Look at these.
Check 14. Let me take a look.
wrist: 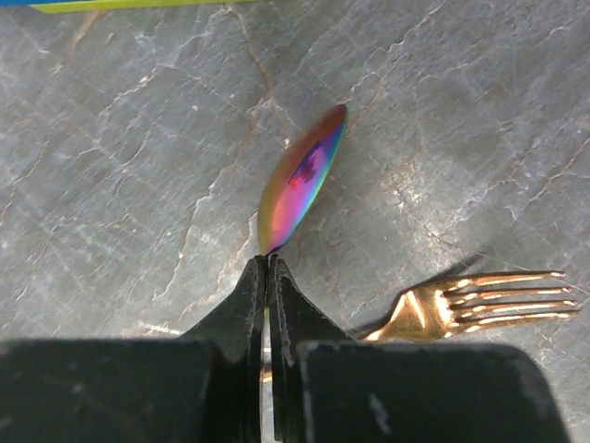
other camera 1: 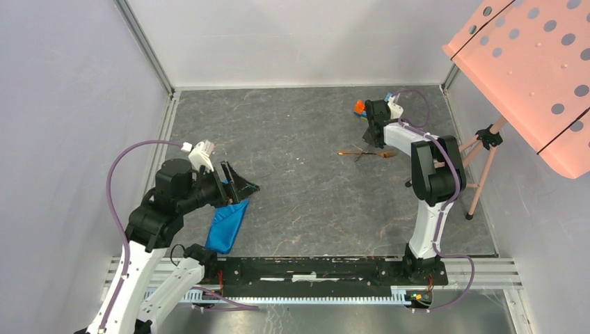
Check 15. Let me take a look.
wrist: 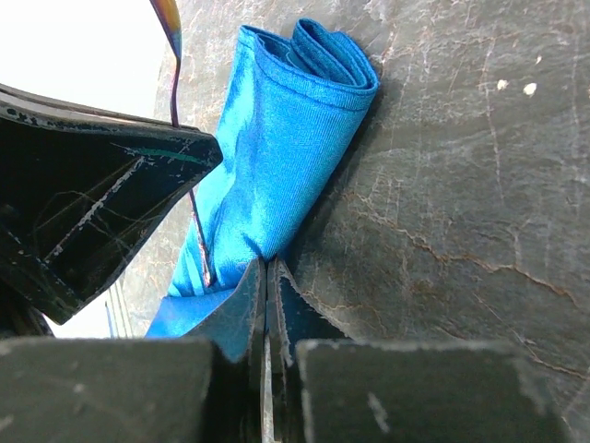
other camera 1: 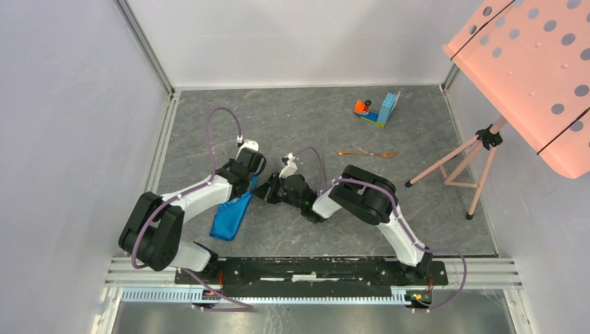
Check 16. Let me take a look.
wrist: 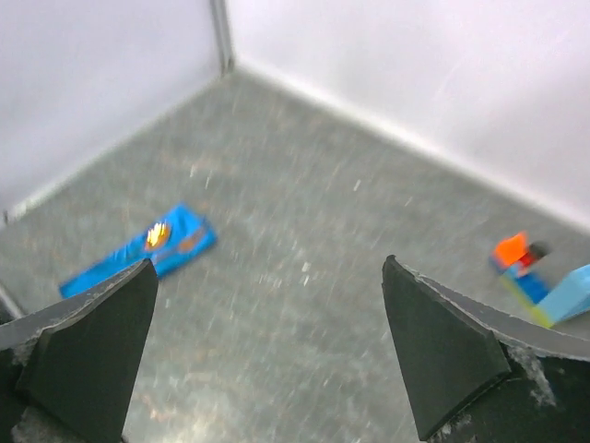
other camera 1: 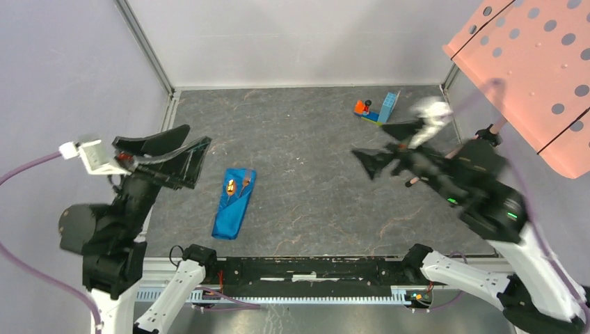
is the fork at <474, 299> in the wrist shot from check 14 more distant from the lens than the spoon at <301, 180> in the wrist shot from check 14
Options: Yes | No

Yes

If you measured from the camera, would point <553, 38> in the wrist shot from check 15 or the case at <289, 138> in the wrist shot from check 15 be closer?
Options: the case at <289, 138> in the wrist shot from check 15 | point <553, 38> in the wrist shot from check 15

point <553, 38> in the wrist shot from check 15

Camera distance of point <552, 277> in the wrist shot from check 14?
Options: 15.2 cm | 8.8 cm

15.2 cm

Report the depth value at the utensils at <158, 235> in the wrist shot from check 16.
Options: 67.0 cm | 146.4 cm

67.0 cm

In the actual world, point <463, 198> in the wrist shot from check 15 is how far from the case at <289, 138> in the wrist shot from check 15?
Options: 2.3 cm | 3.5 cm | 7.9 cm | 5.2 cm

5.2 cm

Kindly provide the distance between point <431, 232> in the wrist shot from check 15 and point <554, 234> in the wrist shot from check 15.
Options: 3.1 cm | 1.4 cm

3.1 cm

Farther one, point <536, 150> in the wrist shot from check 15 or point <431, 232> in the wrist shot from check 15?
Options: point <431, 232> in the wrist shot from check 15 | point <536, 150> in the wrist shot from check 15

point <431, 232> in the wrist shot from check 15

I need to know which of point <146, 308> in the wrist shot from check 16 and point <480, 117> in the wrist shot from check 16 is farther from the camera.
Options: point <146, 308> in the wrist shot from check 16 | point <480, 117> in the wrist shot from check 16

point <480, 117> in the wrist shot from check 16

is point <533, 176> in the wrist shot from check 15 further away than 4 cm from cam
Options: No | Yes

Yes

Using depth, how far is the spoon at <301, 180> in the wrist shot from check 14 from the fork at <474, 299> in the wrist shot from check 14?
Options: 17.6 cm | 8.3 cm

8.3 cm

